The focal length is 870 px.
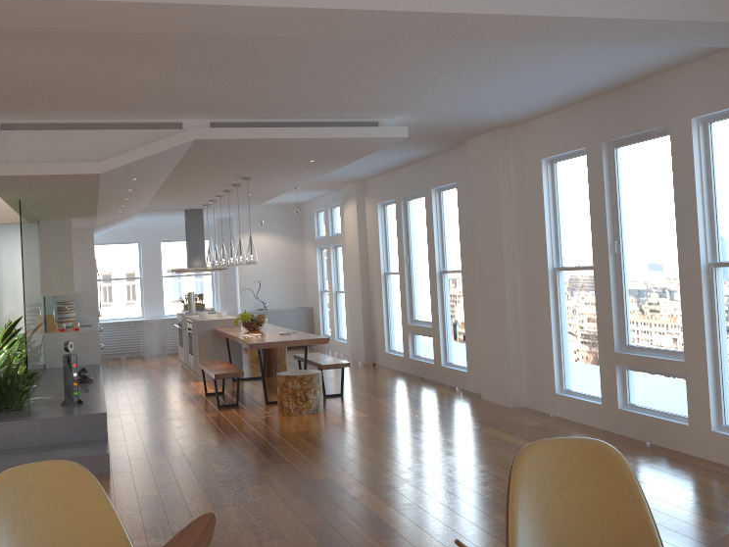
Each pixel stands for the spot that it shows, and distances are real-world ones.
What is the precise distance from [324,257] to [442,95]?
9385 mm

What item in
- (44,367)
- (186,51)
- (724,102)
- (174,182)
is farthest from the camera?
(44,367)

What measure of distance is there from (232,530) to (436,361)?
5.92 metres

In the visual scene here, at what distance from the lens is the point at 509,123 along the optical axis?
26.5 feet

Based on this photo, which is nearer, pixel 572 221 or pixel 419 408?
pixel 572 221

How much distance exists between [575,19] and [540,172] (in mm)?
3661

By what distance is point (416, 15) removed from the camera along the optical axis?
13.5ft

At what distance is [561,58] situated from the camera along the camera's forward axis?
18.2ft

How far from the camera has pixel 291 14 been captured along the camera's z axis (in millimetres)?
3970

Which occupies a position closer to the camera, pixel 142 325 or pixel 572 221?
pixel 572 221

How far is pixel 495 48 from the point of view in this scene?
5184 mm

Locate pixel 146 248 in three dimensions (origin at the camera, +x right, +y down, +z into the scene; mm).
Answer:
(-4129, -474, 16372)

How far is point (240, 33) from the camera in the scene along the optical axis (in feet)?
13.9

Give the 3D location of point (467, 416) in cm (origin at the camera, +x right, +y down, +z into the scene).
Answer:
(96, 133, 817)

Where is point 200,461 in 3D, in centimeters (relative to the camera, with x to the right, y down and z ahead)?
(-128, 146, 680)

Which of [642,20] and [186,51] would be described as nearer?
[642,20]

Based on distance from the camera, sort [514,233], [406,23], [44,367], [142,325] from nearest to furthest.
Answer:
[406,23] < [514,233] < [44,367] < [142,325]

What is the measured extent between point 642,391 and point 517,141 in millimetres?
2733

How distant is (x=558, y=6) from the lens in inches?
168

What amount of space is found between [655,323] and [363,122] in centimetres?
289

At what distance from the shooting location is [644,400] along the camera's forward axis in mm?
6793

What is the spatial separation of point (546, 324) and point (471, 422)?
113 centimetres

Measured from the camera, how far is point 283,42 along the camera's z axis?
4.76m
